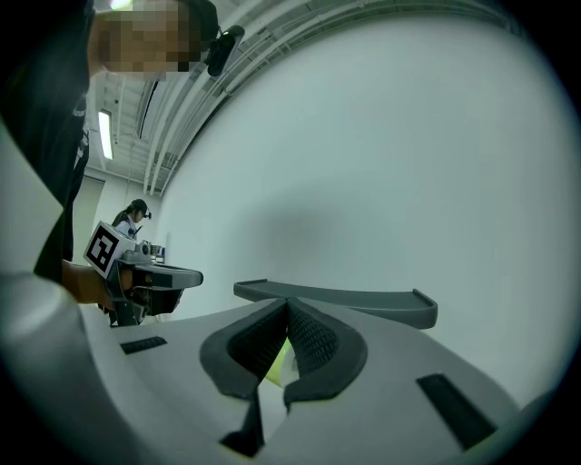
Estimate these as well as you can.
How far does the spot at pixel x=302, y=310 lie from the point of view of this shot?
8.1 cm

how far is the spot at pixel x=397, y=198 from the spot at pixel x=334, y=312 in real life
21.0 cm

From where this photo was taken, how far away is the spot at pixel x=193, y=280?
18.0 cm

